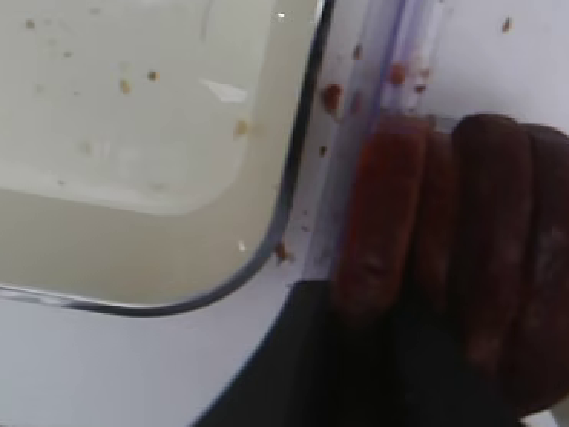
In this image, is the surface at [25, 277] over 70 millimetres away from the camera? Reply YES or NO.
YES
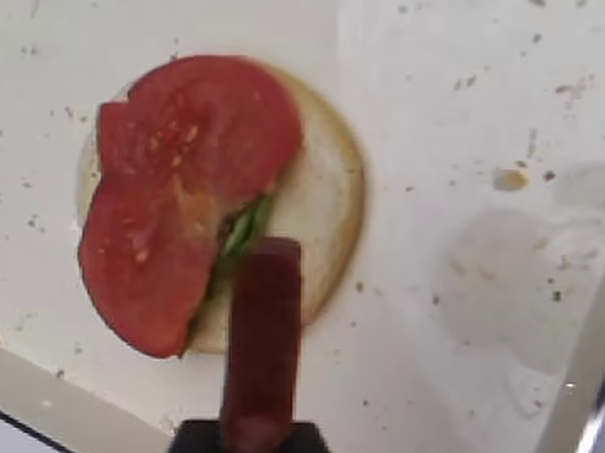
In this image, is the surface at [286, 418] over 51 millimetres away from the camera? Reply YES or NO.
YES
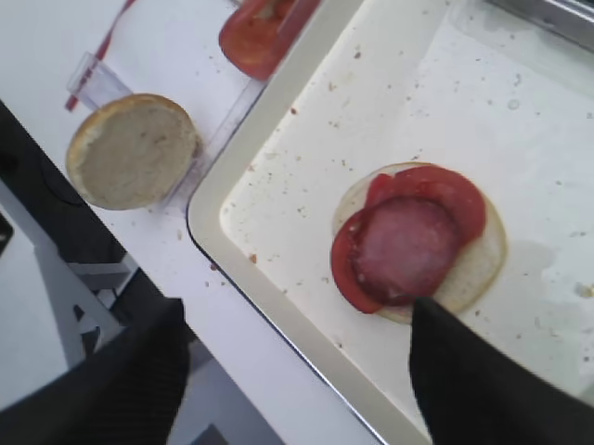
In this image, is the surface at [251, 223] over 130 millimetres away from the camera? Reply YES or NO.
YES
